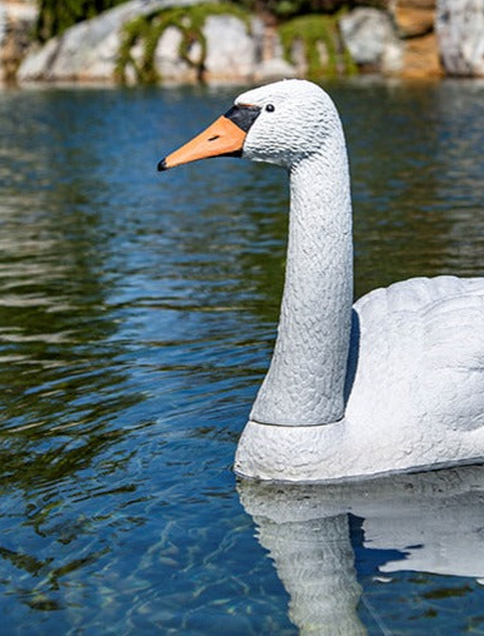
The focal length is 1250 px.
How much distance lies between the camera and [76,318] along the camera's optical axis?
7074 mm

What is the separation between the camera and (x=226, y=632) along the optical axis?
11.1ft

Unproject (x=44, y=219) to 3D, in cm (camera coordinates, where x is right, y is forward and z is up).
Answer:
(-168, 1074, 84)

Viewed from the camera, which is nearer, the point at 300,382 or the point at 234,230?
the point at 300,382

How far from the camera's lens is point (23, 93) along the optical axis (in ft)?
88.3

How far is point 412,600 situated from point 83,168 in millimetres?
11066

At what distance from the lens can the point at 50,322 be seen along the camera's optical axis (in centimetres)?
702

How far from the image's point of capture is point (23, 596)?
12.0ft

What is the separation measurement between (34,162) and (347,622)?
39.4 ft

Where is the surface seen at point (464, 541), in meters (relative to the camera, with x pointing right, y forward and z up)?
(0.69, 3.87, -0.69)

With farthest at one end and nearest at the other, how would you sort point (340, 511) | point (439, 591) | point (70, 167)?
point (70, 167), point (340, 511), point (439, 591)

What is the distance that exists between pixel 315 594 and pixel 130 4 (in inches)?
1199

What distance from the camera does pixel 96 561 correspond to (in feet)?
12.7

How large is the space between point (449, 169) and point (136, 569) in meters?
9.15

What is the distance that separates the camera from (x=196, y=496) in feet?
14.3

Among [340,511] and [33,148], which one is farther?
[33,148]

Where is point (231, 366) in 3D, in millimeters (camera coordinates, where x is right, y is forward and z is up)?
(-46, 5924, -225)

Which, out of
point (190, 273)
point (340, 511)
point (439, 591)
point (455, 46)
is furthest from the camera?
point (455, 46)

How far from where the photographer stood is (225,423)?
511cm

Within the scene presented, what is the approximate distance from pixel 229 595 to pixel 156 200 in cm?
841

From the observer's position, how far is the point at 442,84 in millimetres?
24129

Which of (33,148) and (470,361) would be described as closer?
(470,361)

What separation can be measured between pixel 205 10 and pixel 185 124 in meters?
13.0
